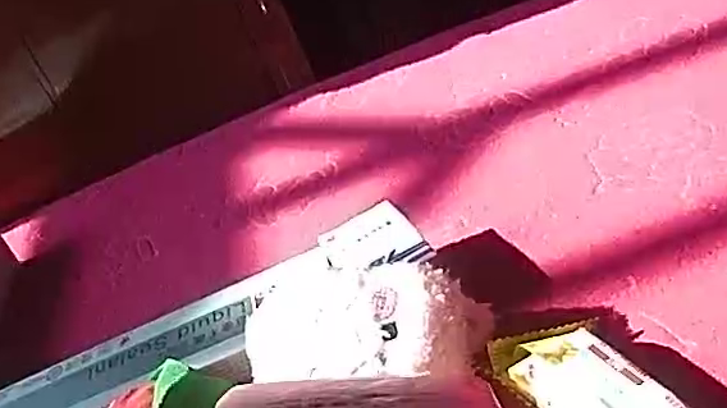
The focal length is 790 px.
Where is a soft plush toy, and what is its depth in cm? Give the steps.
Position in the image: (397, 317)
Opposite edges: (247, 325), (492, 315)
Span in the image = √((492 − 247)² + (325 − 315)²) = 245 px
Actual span ≈ 8.0 cm
Depth = focal length × actual span ÷ span in the image = 790 × 8.0 ÷ 245 = 25.8 cm
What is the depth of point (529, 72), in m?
0.425
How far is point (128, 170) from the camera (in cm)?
53.5
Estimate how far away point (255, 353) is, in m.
0.260
